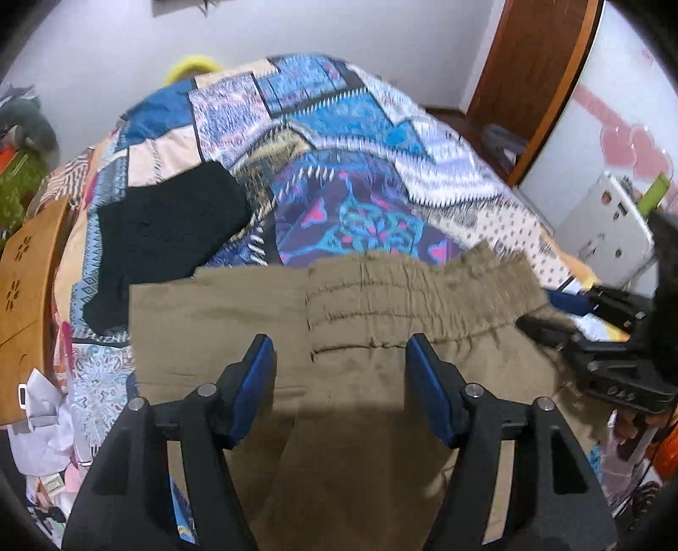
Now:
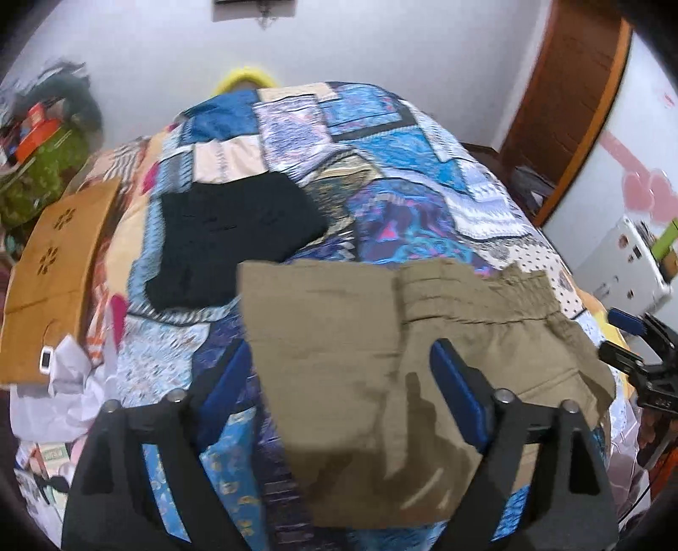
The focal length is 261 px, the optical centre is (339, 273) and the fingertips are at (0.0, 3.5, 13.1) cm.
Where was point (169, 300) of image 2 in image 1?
[106, 321]
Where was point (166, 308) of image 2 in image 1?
[106, 329]
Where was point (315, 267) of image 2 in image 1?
[210, 279]
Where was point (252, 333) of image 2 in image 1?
[142, 373]
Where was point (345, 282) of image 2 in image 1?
[240, 296]
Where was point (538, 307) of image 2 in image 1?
[514, 304]
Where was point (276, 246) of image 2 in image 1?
[200, 245]
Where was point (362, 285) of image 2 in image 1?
[261, 299]
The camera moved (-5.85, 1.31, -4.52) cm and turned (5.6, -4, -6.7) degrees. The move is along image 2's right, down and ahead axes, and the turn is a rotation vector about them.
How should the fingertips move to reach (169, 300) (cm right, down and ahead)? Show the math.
Match in image 1: (106, 321)
Lens distortion: too large to triangulate
Depth: about 27.4 cm
Right of the camera: about -21.3 cm
Down from the camera: about 3.4 cm
Offset = (right, down, depth) - fingertips = (-21.3, 3.4, 27.4) - (0.0, 3.5, 13.1) = (-21.3, -0.1, 14.3) cm
Is that point where the fingertips would close? no
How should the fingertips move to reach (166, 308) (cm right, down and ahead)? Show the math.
Match in image 1: (106, 329)
Lens distortion: too large to triangulate
Depth: about 27.8 cm
Right of the camera: about -22.1 cm
Down from the camera: about 4.5 cm
Offset = (right, down, depth) - fingertips = (-22.1, 4.5, 27.8) - (0.0, 3.5, 13.1) = (-22.1, 1.0, 14.7) cm
Is that point where the fingertips would close? no
